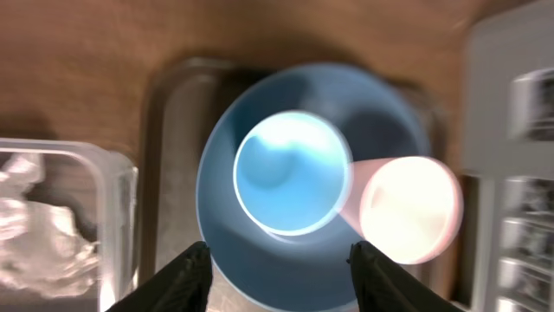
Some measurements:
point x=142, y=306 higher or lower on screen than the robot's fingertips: lower
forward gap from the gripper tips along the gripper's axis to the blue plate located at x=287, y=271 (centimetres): 11.5
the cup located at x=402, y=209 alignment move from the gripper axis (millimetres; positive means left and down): [-86, 46]
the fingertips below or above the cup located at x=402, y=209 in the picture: below
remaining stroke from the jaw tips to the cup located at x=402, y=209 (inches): 3.4
